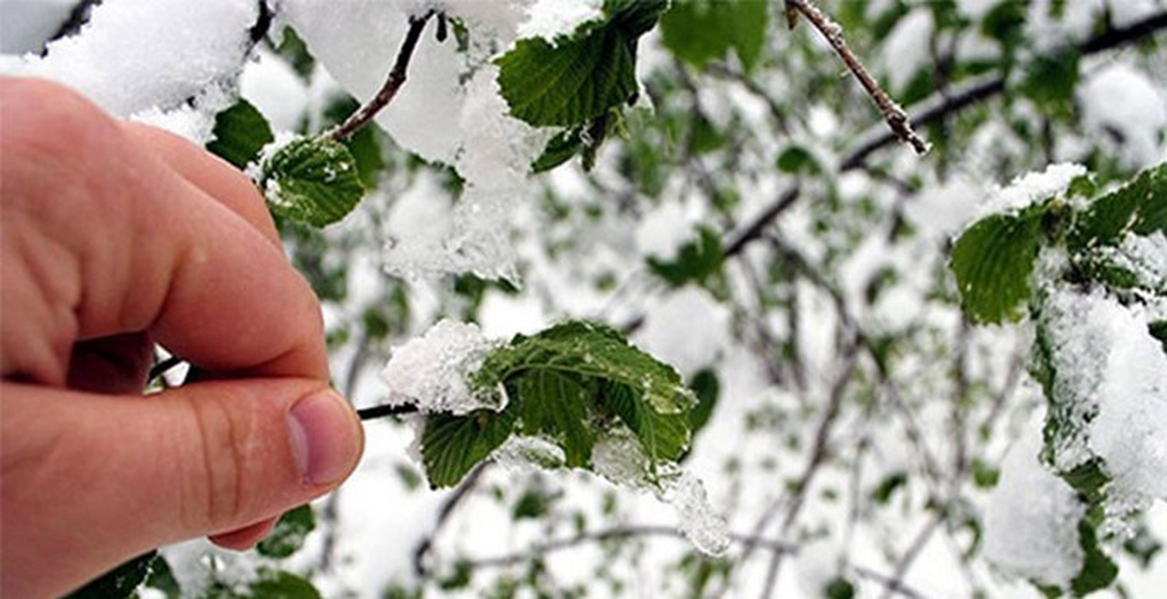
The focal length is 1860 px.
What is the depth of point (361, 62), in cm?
37.0
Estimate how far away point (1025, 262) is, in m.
0.363
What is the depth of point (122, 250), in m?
0.260
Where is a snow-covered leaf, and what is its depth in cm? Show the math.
Pixel: (996, 264)
Edges: (977, 320), (1013, 214)
Size in the image = √((1013 - 977)² + (320 - 214)²) = 112 px
Real size ≈ 2.2 cm
Distance from the camera = focal length · real size / size in the image = 1860 · 2.2 / 112 = 36.5 cm
